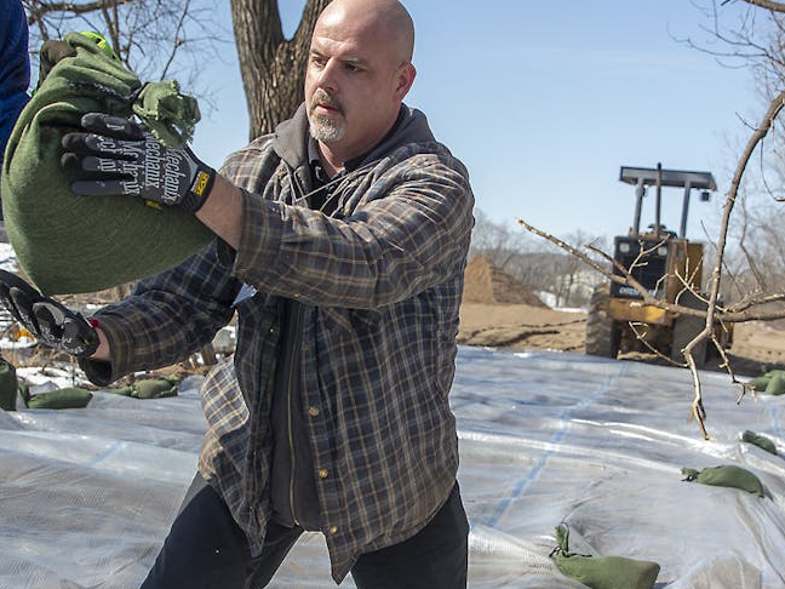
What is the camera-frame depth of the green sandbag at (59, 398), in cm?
609.8
